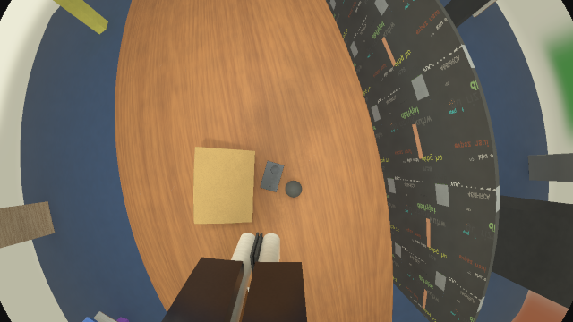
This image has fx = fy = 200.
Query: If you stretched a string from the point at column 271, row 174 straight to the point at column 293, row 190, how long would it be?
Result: 7 centimeters
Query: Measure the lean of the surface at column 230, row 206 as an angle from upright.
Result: 62 degrees
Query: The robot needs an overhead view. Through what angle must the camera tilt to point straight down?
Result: 1 degree
